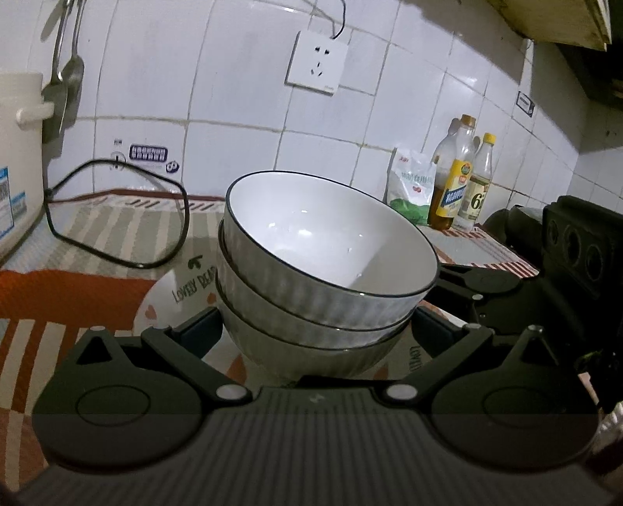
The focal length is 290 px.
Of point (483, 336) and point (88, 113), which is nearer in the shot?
point (483, 336)

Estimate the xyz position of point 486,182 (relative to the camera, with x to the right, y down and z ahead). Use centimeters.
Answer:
(40.7, -13.7, 59.3)

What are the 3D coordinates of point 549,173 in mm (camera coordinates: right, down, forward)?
(917, -264, 837)

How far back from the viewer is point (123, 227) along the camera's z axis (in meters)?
0.310

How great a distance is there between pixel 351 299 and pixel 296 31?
434 millimetres

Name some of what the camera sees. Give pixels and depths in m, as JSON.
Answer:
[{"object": "white plate", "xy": [175, 288], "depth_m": 0.197}, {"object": "bag", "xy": [413, 187], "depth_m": 0.559}]

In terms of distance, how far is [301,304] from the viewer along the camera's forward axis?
109 mm

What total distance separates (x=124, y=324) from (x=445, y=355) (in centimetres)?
23.5

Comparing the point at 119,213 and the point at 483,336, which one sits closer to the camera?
the point at 483,336

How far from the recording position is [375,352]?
5.05 inches

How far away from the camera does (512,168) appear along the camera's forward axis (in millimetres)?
723

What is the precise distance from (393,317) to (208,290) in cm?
15.8

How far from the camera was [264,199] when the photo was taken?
0.582ft

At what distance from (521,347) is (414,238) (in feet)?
0.373

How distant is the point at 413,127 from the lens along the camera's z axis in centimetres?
53.1

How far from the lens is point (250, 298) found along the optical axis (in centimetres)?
11.6

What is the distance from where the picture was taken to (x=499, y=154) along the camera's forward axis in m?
0.670

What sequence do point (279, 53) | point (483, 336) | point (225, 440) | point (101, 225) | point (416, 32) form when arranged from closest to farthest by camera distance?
point (225, 440) → point (483, 336) → point (101, 225) → point (279, 53) → point (416, 32)
